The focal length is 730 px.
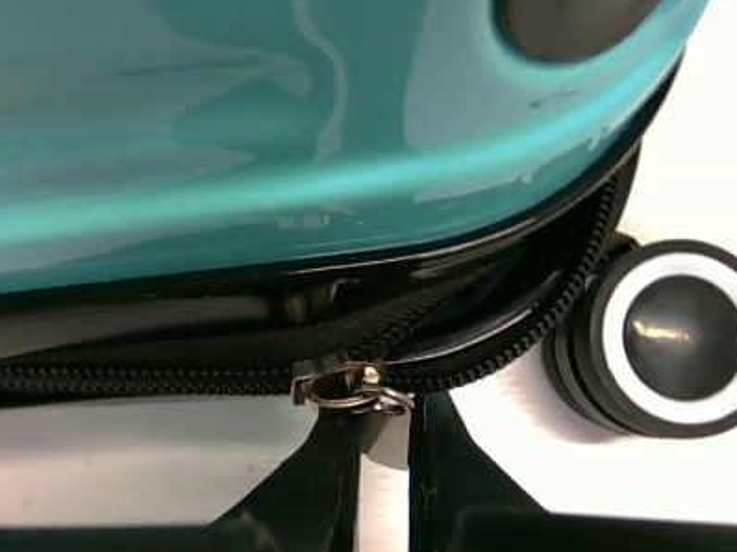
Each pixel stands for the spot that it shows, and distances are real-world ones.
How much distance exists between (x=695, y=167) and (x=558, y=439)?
0.348 ft

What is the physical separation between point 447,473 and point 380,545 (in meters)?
0.127

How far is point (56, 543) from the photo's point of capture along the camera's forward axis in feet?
0.114

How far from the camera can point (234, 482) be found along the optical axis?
21.8 cm

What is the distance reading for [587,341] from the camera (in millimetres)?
200

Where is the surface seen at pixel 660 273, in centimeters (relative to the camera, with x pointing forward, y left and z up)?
(20.3, -8.2, 0.1)

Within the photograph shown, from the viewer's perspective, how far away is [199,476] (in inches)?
8.58

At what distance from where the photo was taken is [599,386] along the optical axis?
200mm

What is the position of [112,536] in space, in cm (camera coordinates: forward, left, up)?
(3.5, 1.2, -1.3)

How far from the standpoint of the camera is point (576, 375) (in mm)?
208

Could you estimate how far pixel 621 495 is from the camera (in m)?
0.219

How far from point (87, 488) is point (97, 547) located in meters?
0.201

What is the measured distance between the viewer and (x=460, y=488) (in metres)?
0.090

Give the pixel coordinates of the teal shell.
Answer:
[156,80]

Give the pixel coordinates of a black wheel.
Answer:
[687, 336]
